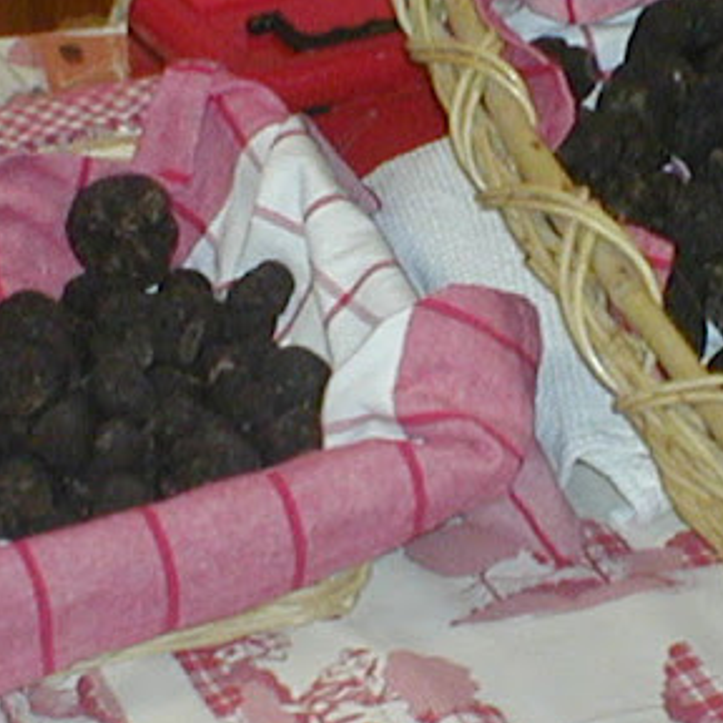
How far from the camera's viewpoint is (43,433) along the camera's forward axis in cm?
80

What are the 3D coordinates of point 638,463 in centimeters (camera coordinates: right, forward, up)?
(11, 87, -4)

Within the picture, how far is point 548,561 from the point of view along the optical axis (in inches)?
33.4

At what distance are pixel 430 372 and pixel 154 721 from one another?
155 millimetres

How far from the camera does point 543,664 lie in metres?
0.79

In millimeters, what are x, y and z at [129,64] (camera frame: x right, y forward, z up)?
(-122, 1173, 157)

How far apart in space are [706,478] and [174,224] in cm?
26

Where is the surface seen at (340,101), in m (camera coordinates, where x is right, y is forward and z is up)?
(-0.01, 1.11, 0.13)

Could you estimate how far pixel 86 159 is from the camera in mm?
943

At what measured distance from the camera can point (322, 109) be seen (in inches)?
43.6

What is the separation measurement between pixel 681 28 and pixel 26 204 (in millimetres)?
291

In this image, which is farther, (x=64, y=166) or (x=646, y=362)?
(x=64, y=166)

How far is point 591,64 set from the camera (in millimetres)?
1005

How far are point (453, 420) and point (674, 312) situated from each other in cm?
11

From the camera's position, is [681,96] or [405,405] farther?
[681,96]

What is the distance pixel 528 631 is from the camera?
2.66ft

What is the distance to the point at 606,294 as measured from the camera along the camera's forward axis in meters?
0.82

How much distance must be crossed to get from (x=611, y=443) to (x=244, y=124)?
0.21 m

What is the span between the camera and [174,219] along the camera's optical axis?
909mm

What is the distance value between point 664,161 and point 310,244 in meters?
0.15
